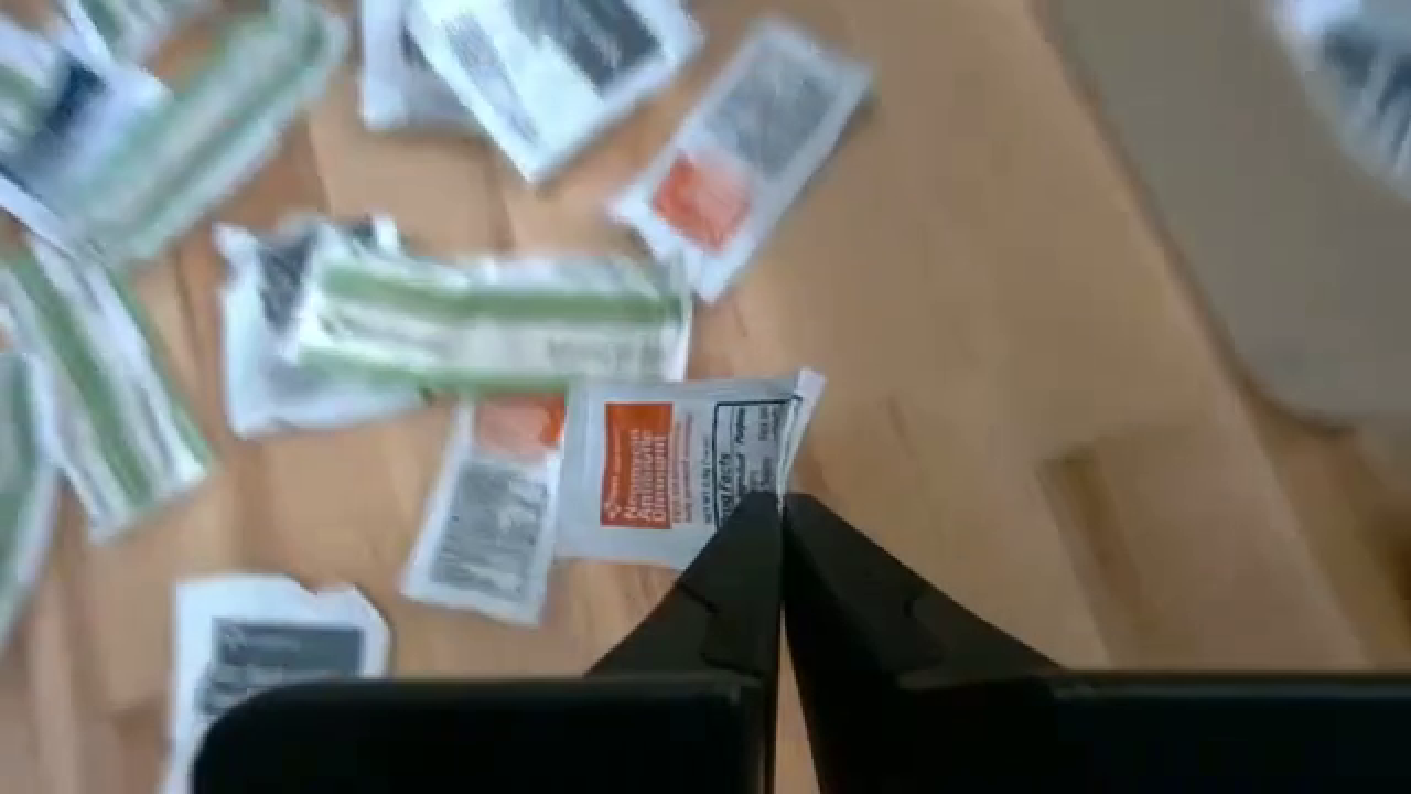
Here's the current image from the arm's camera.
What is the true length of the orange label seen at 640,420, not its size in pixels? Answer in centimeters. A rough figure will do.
The longest side of the orange label seen at 640,420 is approximately 3 cm.
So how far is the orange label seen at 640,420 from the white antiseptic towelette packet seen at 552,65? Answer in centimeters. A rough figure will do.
The 3D distance between the orange label seen at 640,420 and the white antiseptic towelette packet seen at 552,65 comes to 9 cm.
